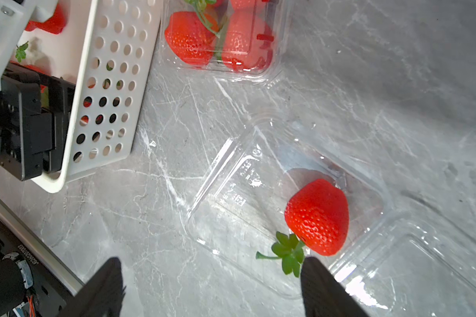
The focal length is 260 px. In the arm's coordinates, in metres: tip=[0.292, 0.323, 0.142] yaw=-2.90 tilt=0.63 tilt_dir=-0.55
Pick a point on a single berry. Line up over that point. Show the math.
Single berry: pixel (317, 215)
Going straight down, the gripper lands at: (287, 186)
Gap right in the picture ~ 0.026 m
Gap up in the picture ~ -0.005 m
Picture right, in the arm's axes = (cos(yaw), sin(yaw)) = (cos(-2.90), sin(-2.90)) = (-0.971, -0.239)
Picture up, in the arm's axes = (-sin(yaw), cos(yaw)) = (0.239, -0.971)
Move = gap right * picture right + gap up * picture up = 0.026 * (-0.971, -0.239) + (-0.005) * (0.239, -0.971) = (-0.026, -0.001) m
Goal = tip + move = (0.292, 0.323) + (-0.026, -0.001) = (0.266, 0.322) m
Distance to move = sqrt((-0.026)**2 + (-0.001)**2) = 0.026 m
Lined up before moving (within 0.02 m)? 0.026 >= 0.02, so no
